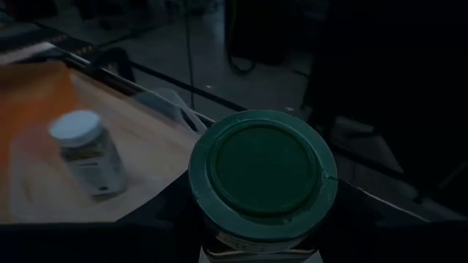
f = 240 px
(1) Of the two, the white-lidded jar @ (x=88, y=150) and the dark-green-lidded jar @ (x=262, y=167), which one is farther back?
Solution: the white-lidded jar
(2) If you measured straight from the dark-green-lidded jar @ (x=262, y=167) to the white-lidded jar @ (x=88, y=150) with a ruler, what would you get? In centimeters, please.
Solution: 24.0 cm
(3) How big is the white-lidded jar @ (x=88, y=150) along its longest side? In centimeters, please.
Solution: 10.6 cm
